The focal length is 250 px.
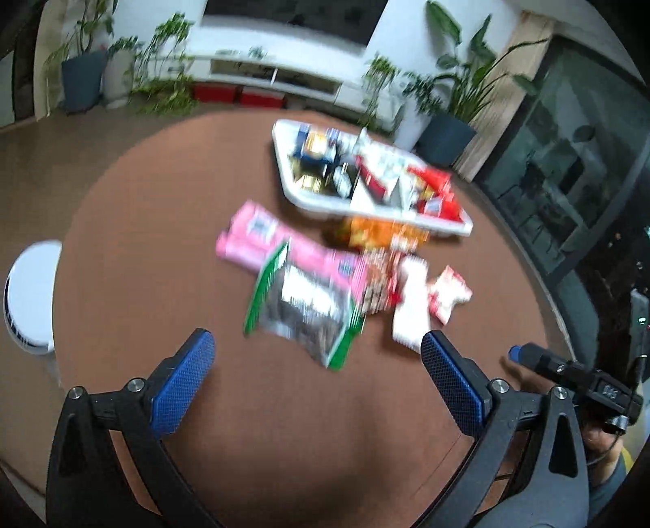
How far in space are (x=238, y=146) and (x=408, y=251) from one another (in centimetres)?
26.3

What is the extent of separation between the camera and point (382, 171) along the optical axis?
315 millimetres

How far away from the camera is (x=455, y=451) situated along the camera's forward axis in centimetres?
13.8

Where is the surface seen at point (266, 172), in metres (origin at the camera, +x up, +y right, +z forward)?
(0.110, -0.063, 0.294)

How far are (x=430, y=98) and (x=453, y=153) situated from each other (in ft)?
1.881

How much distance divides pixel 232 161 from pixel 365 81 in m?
1.821

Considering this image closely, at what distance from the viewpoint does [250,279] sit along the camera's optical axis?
0.629ft

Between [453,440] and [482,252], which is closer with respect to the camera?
[453,440]

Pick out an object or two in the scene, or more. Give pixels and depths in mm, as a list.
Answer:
- orange packet (374, 235): 243 mm

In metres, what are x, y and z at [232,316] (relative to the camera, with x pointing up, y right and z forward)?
(-0.038, -0.059, 0.168)

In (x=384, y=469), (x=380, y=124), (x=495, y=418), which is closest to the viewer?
(x=495, y=418)

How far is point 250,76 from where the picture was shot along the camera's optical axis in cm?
154.1

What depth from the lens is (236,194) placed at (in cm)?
25.0

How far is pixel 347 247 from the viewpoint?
24.8 cm

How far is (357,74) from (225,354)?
7.516 feet

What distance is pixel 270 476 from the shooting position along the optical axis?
0.106 m

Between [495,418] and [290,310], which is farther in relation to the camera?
[290,310]

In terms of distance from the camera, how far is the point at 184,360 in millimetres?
80
